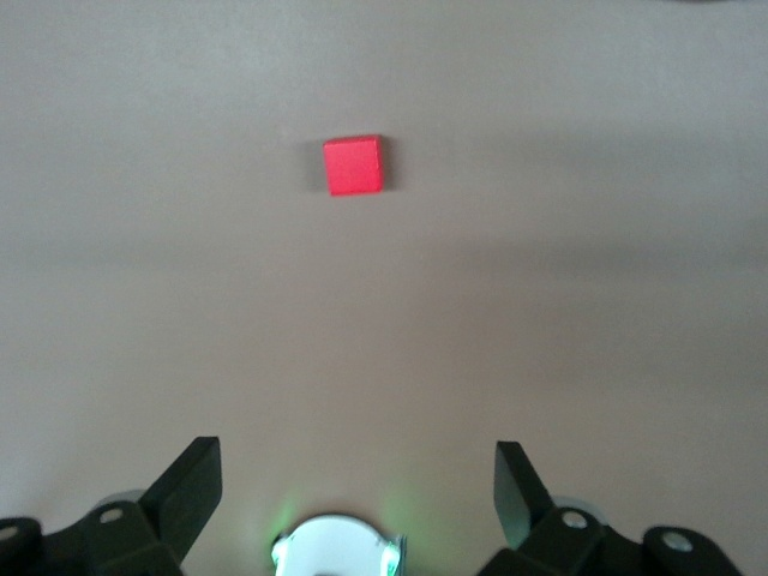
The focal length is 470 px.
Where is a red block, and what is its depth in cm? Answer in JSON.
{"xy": [353, 159], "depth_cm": 42.5}
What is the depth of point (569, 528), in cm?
10.1
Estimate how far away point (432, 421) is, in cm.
59.5
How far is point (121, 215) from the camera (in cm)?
50.9
